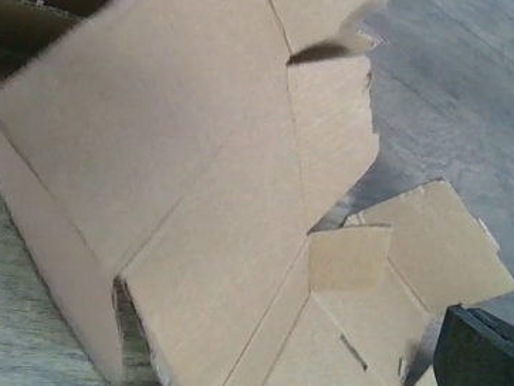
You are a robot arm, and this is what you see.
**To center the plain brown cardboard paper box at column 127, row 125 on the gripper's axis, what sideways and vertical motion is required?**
left by 15 millimeters, up by 12 millimeters

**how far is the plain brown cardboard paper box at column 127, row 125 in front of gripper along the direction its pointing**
66 millimeters

